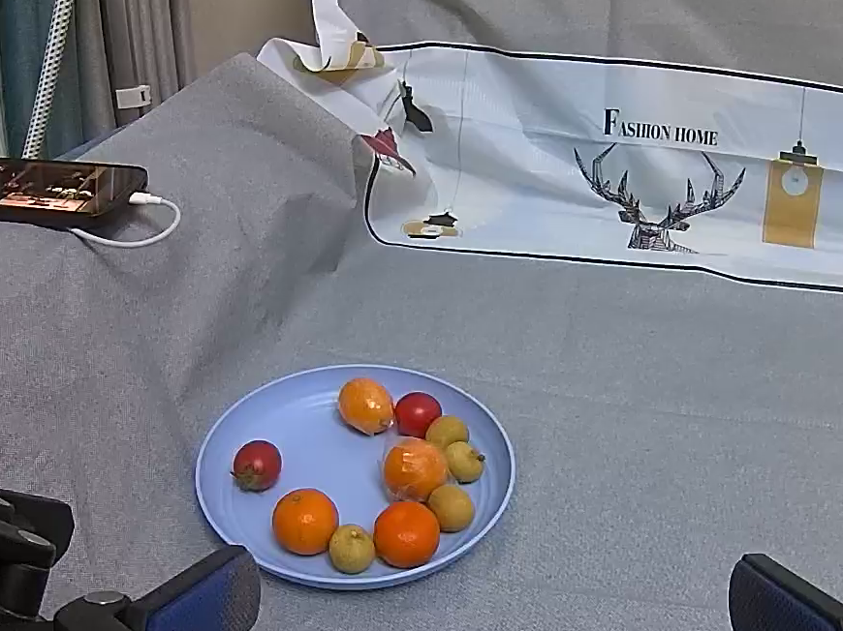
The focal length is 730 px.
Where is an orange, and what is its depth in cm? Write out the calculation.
Pixel: (407, 528)
Edges: (373, 534), (439, 534)
Size in pixels = 439 - 373 = 66 px
Physical size: about 3.7 cm
Depth = focal length * physical size / size in pixels = 730 * 3.7 / 66 = 40.9 cm
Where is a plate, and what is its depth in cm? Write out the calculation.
Pixel: (295, 410)
Edges: (195, 477), (514, 477)
Size in pixels = 514 - 195 = 319 px
Physical size: about 19.8 cm
Depth = focal length * physical size / size in pixels = 730 * 19.8 / 319 = 45.3 cm
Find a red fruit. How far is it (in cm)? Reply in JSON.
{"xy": [257, 463], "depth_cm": 42.9}
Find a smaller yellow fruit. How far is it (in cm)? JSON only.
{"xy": [451, 502], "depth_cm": 41.9}
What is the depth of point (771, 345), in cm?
61.0
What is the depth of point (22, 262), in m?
0.37
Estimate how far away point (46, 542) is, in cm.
13.6
